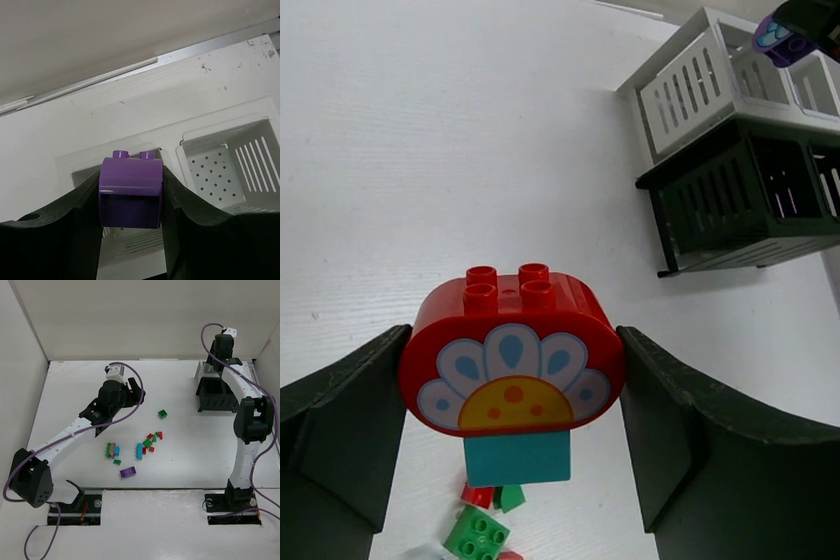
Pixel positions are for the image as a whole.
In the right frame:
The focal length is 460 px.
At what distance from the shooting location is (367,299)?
1.071ft

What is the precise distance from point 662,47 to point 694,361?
0.32 meters

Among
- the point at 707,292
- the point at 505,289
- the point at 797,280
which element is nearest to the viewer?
the point at 505,289

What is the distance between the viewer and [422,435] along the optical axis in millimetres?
323

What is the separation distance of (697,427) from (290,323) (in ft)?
0.98

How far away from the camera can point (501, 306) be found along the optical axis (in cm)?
12.2

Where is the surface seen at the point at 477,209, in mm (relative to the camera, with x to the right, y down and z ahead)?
(-71, -61, 393)

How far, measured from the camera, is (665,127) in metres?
0.48

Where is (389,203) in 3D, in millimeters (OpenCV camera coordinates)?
(-134, -60, 353)

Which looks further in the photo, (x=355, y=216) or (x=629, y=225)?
(x=629, y=225)

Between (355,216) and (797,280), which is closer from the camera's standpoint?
(355,216)

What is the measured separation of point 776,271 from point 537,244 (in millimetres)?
342

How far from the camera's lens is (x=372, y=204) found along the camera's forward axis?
346 mm

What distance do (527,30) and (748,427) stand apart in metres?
0.50

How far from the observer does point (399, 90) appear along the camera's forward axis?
38.3 cm

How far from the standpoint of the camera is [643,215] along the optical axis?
0.50 m

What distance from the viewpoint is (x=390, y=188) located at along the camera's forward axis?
1.172 feet
